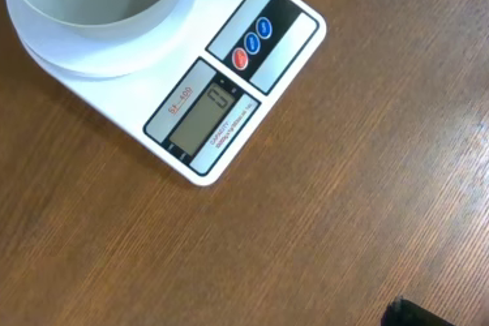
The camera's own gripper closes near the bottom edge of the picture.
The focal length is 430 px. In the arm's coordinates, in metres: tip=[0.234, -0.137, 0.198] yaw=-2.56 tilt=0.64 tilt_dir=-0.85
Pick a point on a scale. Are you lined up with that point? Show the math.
Scale: at (184, 82)
Where the gripper would land if it went straight down: (218, 269)
Gap right in the image ≈ -0.023 m
Gap up in the image ≈ 0.130 m
Image right, in the arm's axes = (cos(yaw), sin(yaw)) = (cos(-2.56), sin(-2.56)) = (-0.836, -0.549)
Image up, in the arm's axes = (-sin(yaw), cos(yaw)) = (0.549, -0.836)
Move = gap right × image right + gap up × image up = -0.023 × (-0.836, -0.549) + 0.130 × (0.549, -0.836) = (0.091, -0.096) m
Goal = tip + move = (0.234, -0.137) + (0.091, -0.096) = (0.325, -0.233) m
Distance to move = √(0.091² + (-0.096)²) = 0.132 m
Lined up (within 0.02 m)? 0.132 ≥ 0.02, so no
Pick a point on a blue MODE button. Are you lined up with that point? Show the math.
Blue MODE button: at (262, 25)
Where the gripper would land if it went straight down: (218, 269)
Gap right in the image ≈ 0.033 m
Gap up in the image ≈ 0.174 m
Image right, in the arm's axes = (cos(yaw), sin(yaw)) = (cos(-2.56), sin(-2.56)) = (-0.836, -0.549)
Image up, in the arm's axes = (-sin(yaw), cos(yaw)) = (0.549, -0.836)
Move = gap right × image right + gap up × image up = 0.033 × (-0.836, -0.549) + 0.174 × (0.549, -0.836) = (0.068, -0.164) m
Goal = tip + move = (0.234, -0.137) + (0.068, -0.164) = (0.302, -0.301) m
Distance to move = √(0.068² + (-0.164)²) = 0.178 m
Lined up (within 0.02 m)? 0.178 ≥ 0.02, so no
